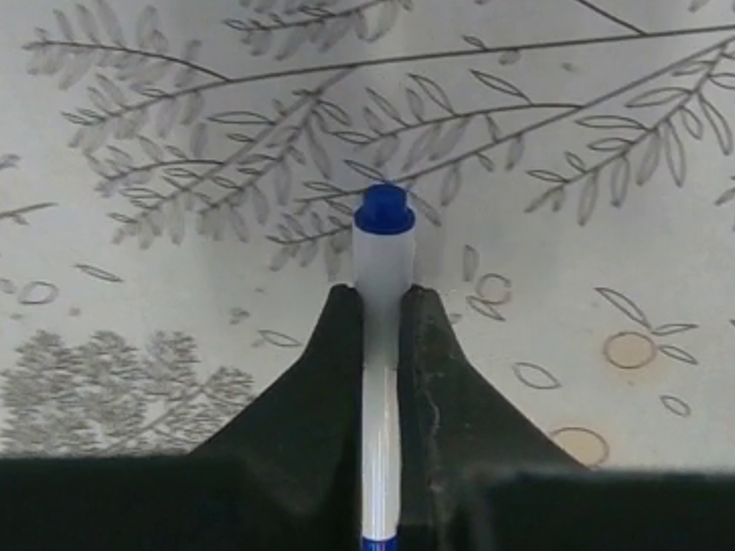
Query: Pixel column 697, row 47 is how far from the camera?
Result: About 12.8 cm from the camera.
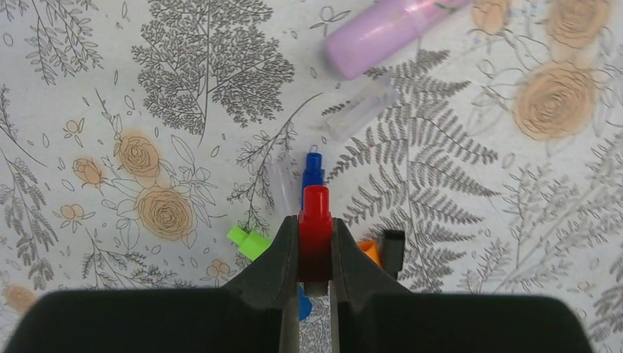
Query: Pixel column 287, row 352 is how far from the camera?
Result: About 6.2 cm from the camera.
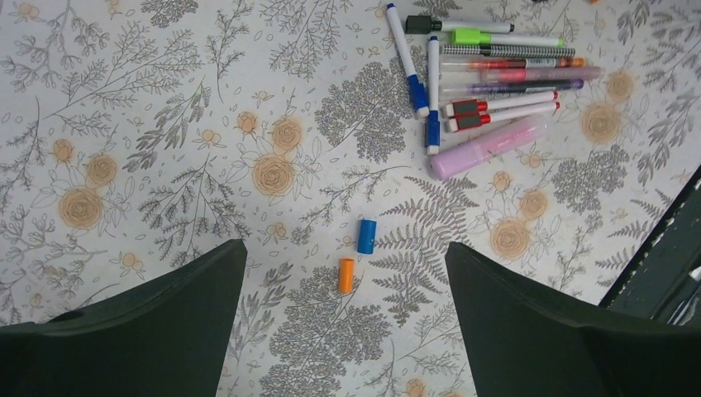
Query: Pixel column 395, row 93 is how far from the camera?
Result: About 34.1 cm from the camera.
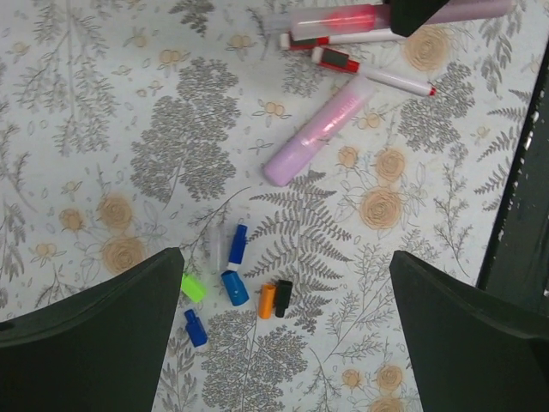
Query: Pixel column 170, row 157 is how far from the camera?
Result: About 32.6 cm from the camera.
